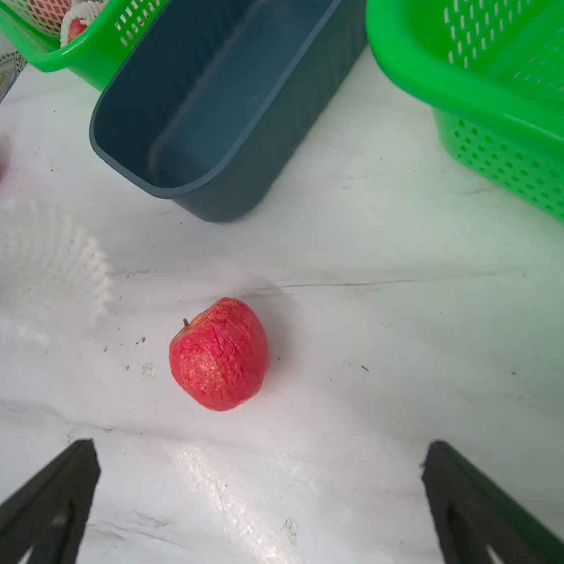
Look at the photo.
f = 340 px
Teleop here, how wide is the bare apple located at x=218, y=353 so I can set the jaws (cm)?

To fit around the bare apple located at x=218, y=353, the fingers should spread 6 centimeters.

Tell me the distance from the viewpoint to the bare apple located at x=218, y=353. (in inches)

Measured from the camera, the bare apple located at x=218, y=353 is 7 inches away.

